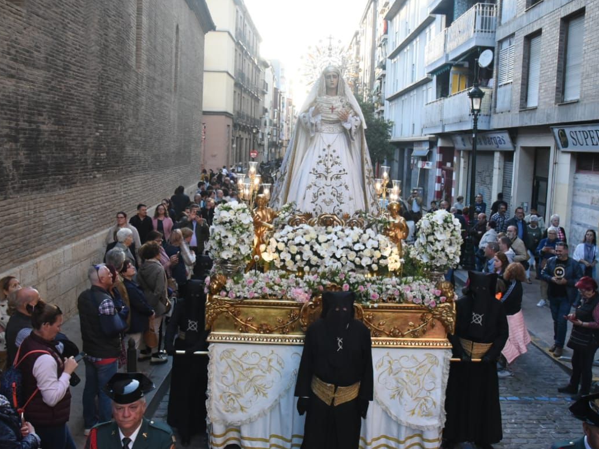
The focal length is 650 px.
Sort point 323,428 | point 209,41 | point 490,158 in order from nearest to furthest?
point 323,428 < point 490,158 < point 209,41

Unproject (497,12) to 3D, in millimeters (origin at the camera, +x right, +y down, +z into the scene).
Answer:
(6828, -7313, 21995)

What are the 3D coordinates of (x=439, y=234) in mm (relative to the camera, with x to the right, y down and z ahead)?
(1551, 111, 7105)

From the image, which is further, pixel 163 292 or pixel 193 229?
pixel 193 229

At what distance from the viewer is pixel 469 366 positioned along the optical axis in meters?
6.68

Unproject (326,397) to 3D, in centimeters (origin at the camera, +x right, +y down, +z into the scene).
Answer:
(24, 149, 558)

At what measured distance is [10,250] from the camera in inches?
362

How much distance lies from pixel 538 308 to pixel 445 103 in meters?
15.1

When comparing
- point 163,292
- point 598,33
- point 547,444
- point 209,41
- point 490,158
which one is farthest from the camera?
point 209,41

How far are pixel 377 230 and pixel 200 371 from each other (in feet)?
9.63

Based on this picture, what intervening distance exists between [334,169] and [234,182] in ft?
54.3

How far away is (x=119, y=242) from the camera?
10153 millimetres

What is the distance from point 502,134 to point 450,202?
6.44 m

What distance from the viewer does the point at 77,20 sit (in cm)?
1172

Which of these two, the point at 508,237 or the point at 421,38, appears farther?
the point at 421,38

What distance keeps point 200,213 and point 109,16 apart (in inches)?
192

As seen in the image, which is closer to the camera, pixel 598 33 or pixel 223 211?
pixel 223 211

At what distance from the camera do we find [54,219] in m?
11.1

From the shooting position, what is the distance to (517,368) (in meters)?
9.46

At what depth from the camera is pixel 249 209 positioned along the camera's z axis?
766 cm

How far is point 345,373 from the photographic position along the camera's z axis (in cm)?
549

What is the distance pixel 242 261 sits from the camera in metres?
7.15

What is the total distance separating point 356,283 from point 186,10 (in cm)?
2233
